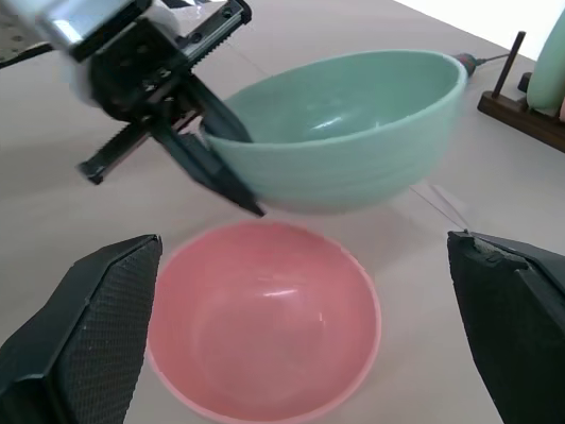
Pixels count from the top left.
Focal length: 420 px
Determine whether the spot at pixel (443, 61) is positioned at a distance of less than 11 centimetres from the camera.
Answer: nope
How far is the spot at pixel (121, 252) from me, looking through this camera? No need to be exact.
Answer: 8 centimetres or so.
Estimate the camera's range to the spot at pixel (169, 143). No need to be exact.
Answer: It's about 21 centimetres away.
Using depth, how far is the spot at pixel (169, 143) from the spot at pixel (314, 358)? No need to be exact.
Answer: Estimated: 16 centimetres.
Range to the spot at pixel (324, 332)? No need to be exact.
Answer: I'd estimate 28 centimetres.
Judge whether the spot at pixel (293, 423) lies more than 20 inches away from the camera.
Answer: nope
